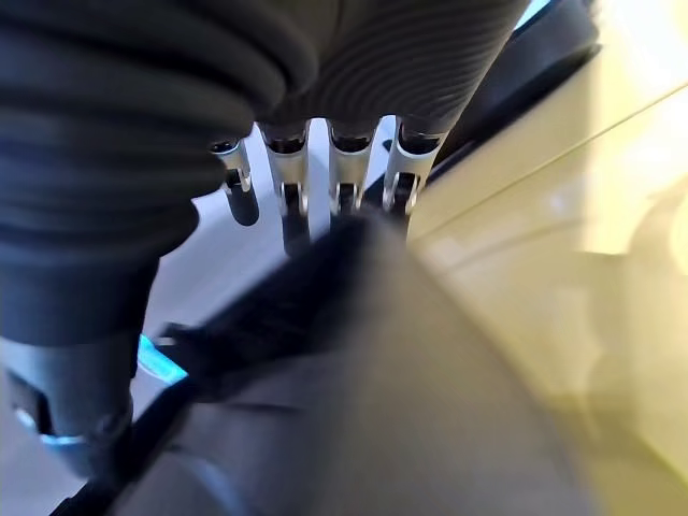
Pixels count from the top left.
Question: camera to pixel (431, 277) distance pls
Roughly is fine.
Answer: ~4in

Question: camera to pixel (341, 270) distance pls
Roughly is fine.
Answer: ~4in

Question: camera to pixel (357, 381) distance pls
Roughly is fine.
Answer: ~3in

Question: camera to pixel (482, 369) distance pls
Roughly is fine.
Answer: ~4in

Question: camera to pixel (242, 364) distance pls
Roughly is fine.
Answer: ~3in

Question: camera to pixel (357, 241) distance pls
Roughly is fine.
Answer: ~4in

